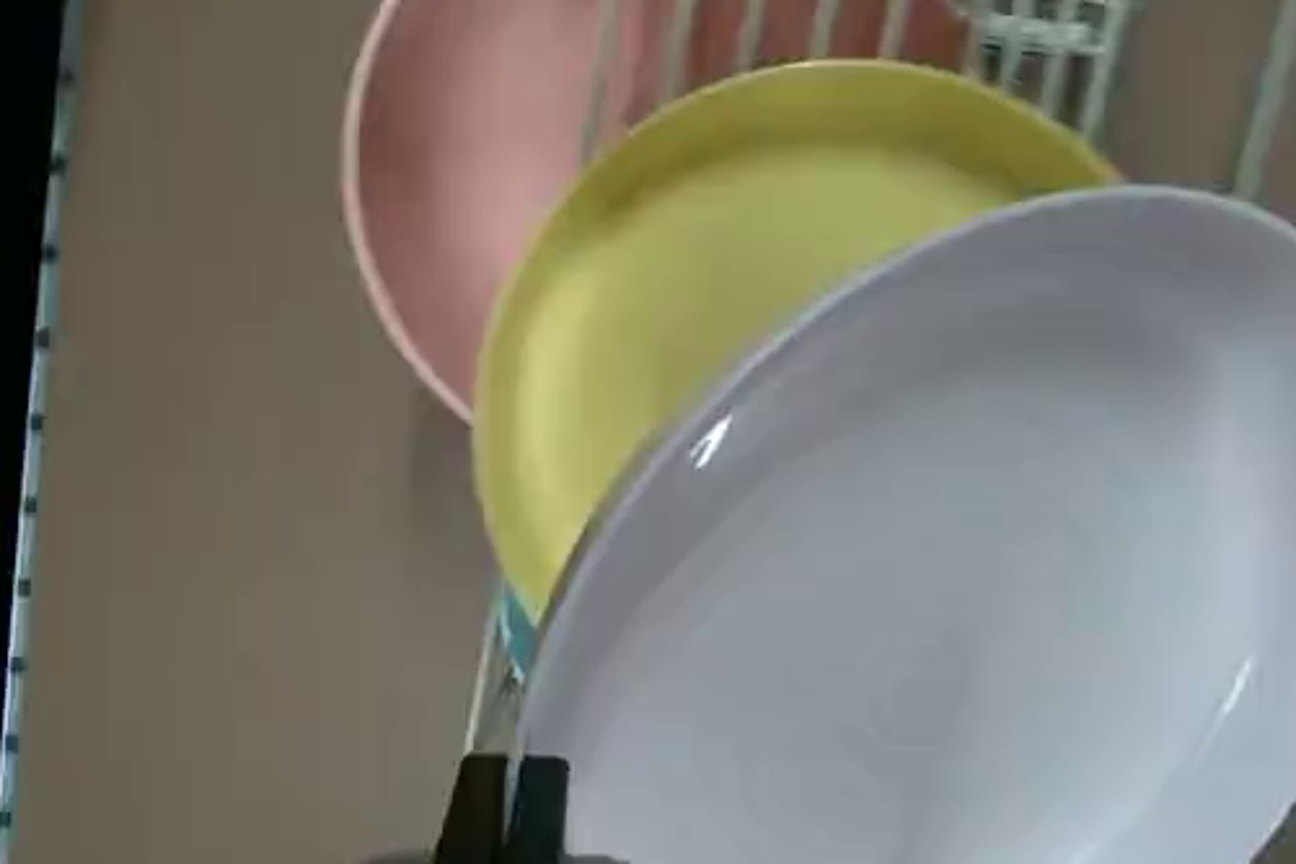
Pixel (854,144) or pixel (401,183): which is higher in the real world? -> Of pixel (854,144) and pixel (401,183), pixel (854,144) is higher.
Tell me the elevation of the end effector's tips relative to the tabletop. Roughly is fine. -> The fingertips are 30 cm off the tabletop.
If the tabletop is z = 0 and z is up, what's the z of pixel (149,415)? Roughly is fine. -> Pixel (149,415) is 0 cm above the tabletop.
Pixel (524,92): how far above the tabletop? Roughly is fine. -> Measured up from the tabletop, pixel (524,92) is at 5 cm.
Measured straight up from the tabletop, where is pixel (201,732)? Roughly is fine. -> Measured up from the tabletop, pixel (201,732) is at 0 cm.
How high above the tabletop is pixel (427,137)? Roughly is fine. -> Pixel (427,137) is 8 cm above the tabletop.
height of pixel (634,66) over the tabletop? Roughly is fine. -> Relative to the tabletop, the height of pixel (634,66) is 5 cm.
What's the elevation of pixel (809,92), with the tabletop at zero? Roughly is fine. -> Pixel (809,92) is 16 cm above the tabletop.
